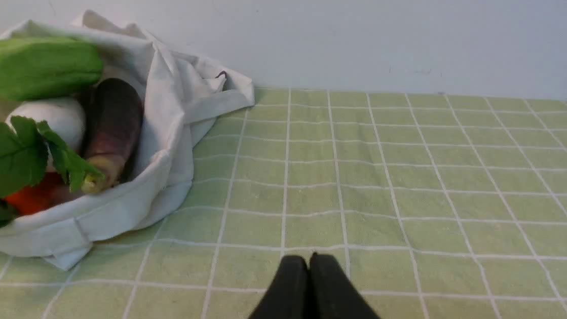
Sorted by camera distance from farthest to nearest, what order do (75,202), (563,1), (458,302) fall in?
(563,1), (75,202), (458,302)

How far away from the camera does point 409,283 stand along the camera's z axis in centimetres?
31.8

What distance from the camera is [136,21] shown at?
497mm

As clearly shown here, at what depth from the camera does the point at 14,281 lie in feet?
1.004

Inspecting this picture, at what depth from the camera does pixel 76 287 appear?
304 mm

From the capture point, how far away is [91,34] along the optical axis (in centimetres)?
37.6

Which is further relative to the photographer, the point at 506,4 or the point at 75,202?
the point at 506,4

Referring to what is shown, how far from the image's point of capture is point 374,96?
542 mm

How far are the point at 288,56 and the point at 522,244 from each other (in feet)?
0.999

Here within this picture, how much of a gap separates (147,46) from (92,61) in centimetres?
5.2

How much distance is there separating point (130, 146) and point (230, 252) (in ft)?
0.352

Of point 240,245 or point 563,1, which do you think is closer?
point 240,245

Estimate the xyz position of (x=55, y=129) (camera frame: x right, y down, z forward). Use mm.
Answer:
(-153, -20, 311)

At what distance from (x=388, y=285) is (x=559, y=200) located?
19.4cm

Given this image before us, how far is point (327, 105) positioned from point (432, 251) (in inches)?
9.25

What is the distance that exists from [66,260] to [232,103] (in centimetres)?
25.0

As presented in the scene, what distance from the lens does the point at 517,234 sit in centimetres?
36.2

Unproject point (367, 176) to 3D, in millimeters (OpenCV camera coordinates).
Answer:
(76, 16, 417)

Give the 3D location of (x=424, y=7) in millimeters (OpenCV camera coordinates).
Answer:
(146, -158, 481)

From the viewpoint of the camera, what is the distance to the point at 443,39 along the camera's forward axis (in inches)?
19.91

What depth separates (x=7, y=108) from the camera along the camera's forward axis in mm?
320

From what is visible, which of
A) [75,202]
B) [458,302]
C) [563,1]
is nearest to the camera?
[458,302]

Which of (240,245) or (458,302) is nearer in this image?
(458,302)
